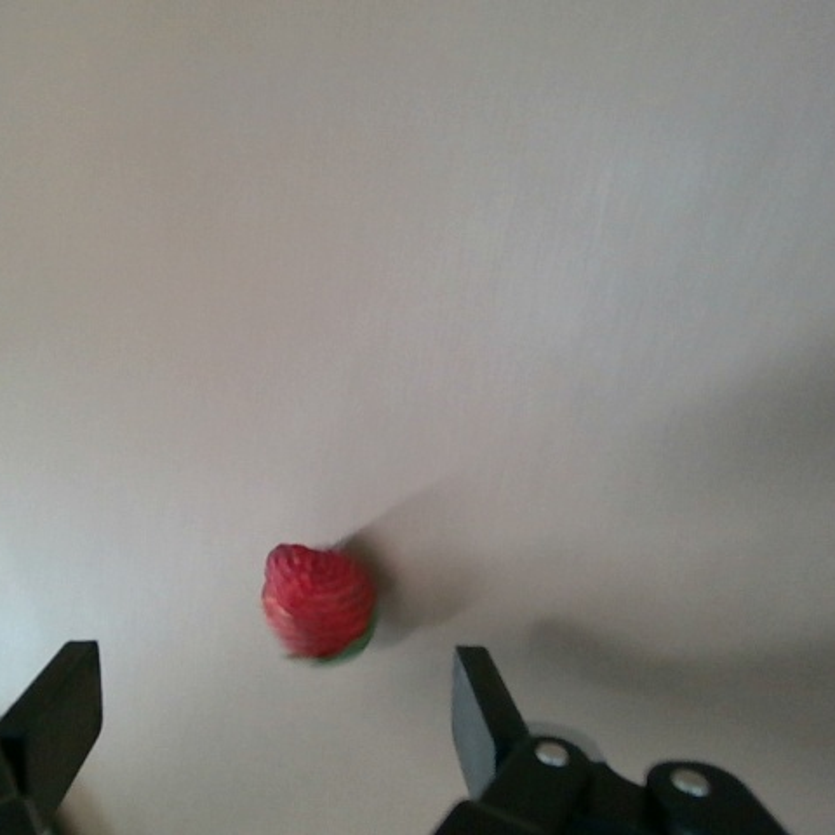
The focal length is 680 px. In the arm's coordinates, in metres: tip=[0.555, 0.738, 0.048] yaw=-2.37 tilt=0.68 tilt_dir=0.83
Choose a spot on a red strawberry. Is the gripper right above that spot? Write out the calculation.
Red strawberry: at (319, 595)
Where the gripper would land: (362, 616)
Error right in the picture ~ -0.009 m
Error up in the picture ~ 0.006 m
Picture right, in the arm's axes = (cos(yaw), sin(yaw)) = (cos(-2.37), sin(-2.37)) = (-0.717, -0.697)
Picture up, in the arm's axes = (-sin(yaw), cos(yaw)) = (0.697, -0.717)
Move = error right * picture right + error up * picture up = -0.009 * (-0.717, -0.697) + 0.006 * (0.697, -0.717) = (0.011, 0.002) m
Target = tip + move = (0.555, 0.738) + (0.011, 0.002) = (0.566, 0.740) m
Length of the move = sqrt(0.011**2 + 0.002**2) = 0.011 m
Lined up (within 0.02 m)? 0.011 < 0.02, so yes
